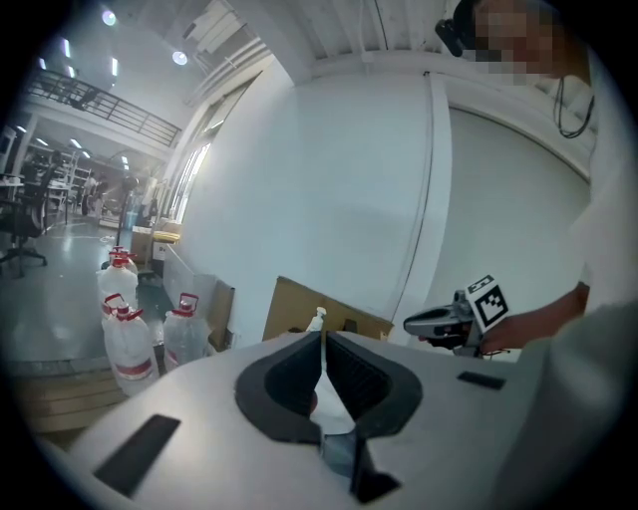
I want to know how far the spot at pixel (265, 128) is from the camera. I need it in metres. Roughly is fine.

1.05 m

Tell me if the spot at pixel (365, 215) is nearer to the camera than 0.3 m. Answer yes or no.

no

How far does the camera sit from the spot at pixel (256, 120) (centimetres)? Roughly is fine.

114 cm

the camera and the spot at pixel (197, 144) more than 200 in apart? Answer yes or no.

no

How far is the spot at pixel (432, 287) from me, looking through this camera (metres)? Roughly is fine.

0.54 m

